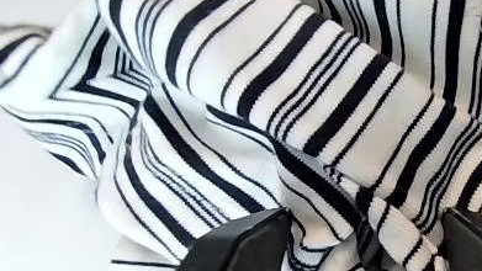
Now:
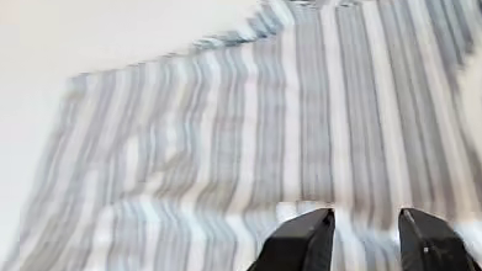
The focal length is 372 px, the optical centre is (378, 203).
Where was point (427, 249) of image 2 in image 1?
on the gripper
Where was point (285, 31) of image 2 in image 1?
out of view
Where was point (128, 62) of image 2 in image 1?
out of view
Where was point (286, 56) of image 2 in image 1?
out of view
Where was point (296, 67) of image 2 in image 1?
out of view
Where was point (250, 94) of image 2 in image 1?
out of view
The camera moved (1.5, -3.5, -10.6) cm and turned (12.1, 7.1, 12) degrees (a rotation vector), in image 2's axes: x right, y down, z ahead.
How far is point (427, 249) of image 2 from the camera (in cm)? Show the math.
Match in image 1: it moves with the camera, so can't triangulate
Estimated depth: about 7.4 cm
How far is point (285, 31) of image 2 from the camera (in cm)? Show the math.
Match in image 1: out of view, so can't triangulate
Estimated depth: about 32.5 cm
